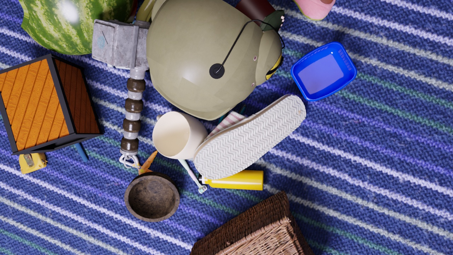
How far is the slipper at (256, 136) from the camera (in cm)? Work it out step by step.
Edges: (197, 170), (305, 109)
Actual size parallel to the image plane: about 26.6 cm
Apparent size = sqrt((305 - 197)^2 + (170 - 109)^2) = 124 px
Focal length: about 320 px
Distance from the camera = focal length * actual size / apparent size = 320 * 26.6 / 124 = 68.6 cm
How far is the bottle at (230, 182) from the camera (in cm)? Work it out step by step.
Edges: (198, 177), (263, 180)
Actual size parallel to the image plane: about 14.4 cm
Apparent size = sqrt((263 - 198)^2 + (180 - 177)^2) = 65 px
Distance from the camera = focal length * actual size / apparent size = 320 * 14.4 / 65 = 70.9 cm
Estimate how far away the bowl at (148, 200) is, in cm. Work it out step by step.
Edges: (124, 196), (179, 196)
Actual size parallel to the image plane: about 12.6 cm
Apparent size = 179 - 124 = 55 px
Distance from the camera = focal length * actual size / apparent size = 320 * 12.6 / 55 = 73.3 cm
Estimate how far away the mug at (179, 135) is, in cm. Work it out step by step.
Edges: (152, 135), (207, 135)
Actual size parallel to the image plane: about 12.2 cm
Apparent size = 207 - 152 = 55 px
Distance from the camera = focal length * actual size / apparent size = 320 * 12.2 / 55 = 71.0 cm
